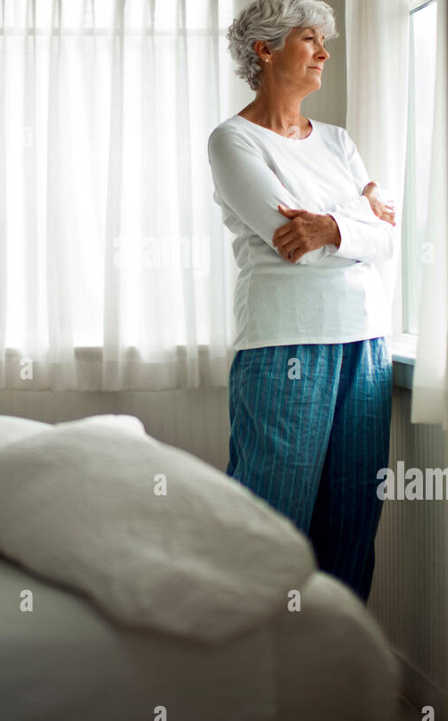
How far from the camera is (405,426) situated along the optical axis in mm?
2525

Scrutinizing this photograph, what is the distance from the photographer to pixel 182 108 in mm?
3000

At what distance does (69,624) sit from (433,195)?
1.42 m

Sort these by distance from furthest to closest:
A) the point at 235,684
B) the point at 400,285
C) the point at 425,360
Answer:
1. the point at 400,285
2. the point at 425,360
3. the point at 235,684

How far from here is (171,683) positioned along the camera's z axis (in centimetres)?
105

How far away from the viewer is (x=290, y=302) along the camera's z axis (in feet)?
7.13

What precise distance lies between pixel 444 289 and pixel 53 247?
1.28m

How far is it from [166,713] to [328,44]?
2.42 meters

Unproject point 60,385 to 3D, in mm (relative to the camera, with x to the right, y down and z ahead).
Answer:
(-500, 77, 2990)

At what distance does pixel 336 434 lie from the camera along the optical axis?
7.30 feet

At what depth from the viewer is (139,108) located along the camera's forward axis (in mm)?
3012

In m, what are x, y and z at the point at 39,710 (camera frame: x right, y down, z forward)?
(-0.19, 0.36, 1.02)

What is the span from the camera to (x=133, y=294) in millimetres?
3032

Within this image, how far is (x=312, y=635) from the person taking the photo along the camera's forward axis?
3.62 feet

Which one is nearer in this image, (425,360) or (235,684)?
(235,684)

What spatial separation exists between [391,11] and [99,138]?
97 cm

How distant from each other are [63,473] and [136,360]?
190cm

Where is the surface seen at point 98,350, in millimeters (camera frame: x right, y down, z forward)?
(-387, -32, 3025)

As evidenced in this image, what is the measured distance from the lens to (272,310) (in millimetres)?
2180

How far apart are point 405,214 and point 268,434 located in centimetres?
85

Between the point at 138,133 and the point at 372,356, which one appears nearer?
the point at 372,356

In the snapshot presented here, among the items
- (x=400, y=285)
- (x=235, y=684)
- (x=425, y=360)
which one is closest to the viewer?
(x=235, y=684)

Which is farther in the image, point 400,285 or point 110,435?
point 400,285
